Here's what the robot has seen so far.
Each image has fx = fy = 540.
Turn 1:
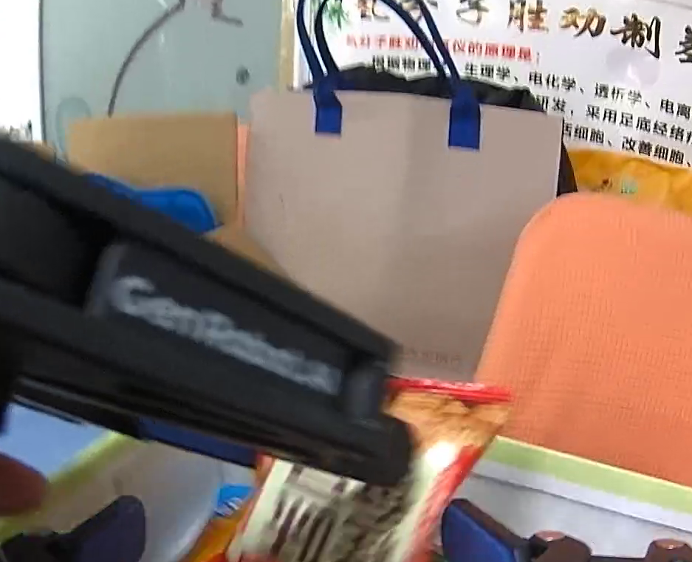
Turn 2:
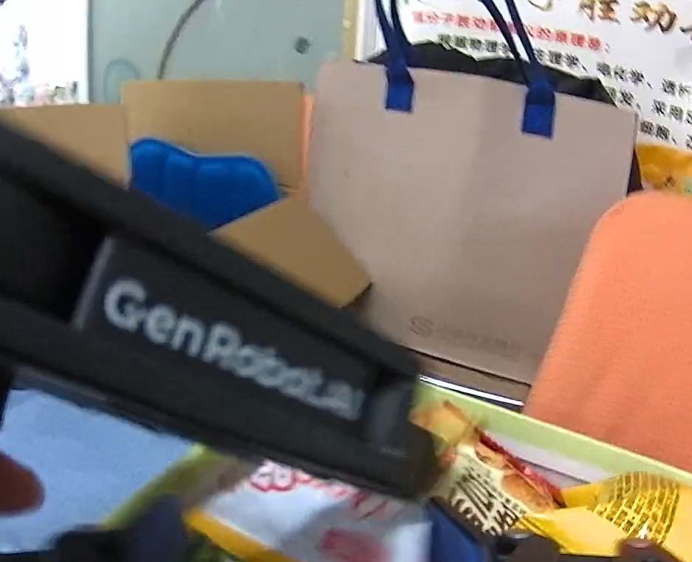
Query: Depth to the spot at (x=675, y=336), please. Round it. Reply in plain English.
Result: The spot at (x=675, y=336) has a depth from the camera of 0.49 m.
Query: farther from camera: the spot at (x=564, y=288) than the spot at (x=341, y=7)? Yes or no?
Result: no
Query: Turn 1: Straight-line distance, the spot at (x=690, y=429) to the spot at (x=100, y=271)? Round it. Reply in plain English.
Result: The direct distance between the spot at (x=690, y=429) and the spot at (x=100, y=271) works out to 0.59 m.
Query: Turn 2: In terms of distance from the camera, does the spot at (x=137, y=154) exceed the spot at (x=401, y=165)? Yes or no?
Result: yes
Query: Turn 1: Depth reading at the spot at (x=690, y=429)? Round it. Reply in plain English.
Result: Along the camera's viewing axis, the spot at (x=690, y=429) is 0.48 m out.
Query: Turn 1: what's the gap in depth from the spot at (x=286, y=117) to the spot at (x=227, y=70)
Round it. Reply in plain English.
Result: The camera's distance to the spot at (x=227, y=70) is greater than its distance to the spot at (x=286, y=117) by 0.35 m.
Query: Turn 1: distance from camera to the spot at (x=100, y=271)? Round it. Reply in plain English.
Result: The spot at (x=100, y=271) appears at a camera distance of 0.06 m.
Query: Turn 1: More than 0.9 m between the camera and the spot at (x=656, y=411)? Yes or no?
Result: no
